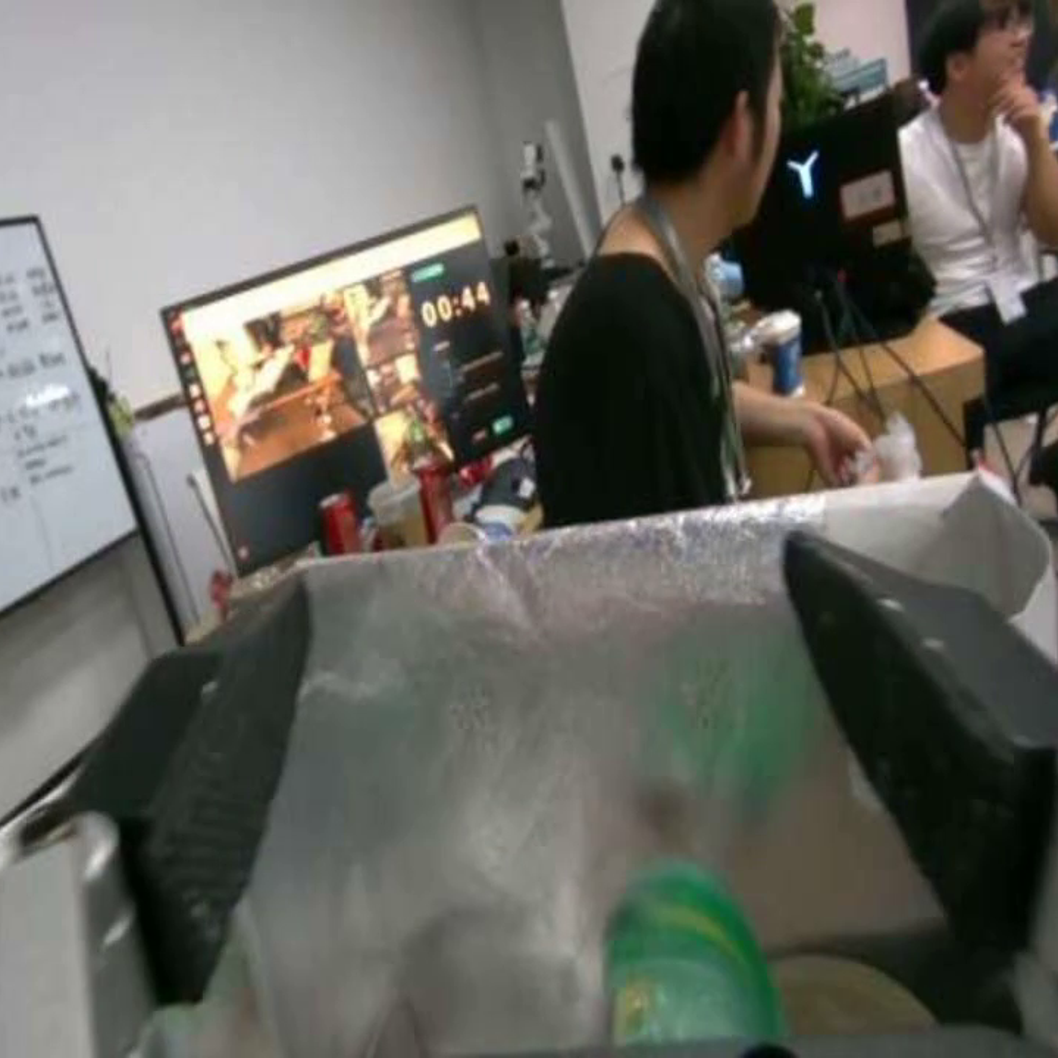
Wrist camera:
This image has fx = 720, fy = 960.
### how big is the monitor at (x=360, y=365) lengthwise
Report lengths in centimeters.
60 centimeters

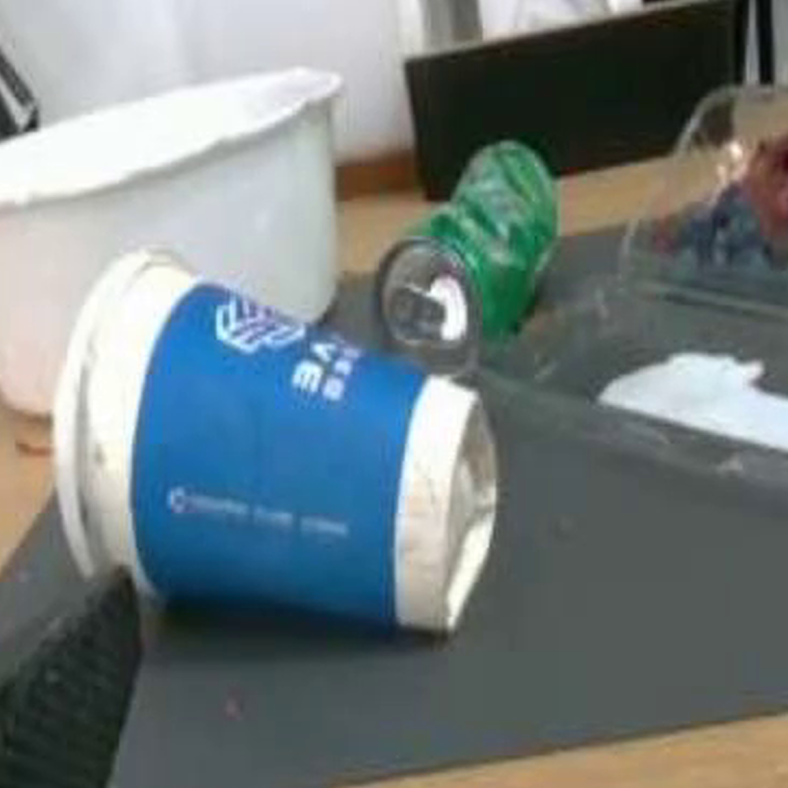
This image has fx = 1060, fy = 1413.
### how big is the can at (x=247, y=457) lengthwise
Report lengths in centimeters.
14 centimeters

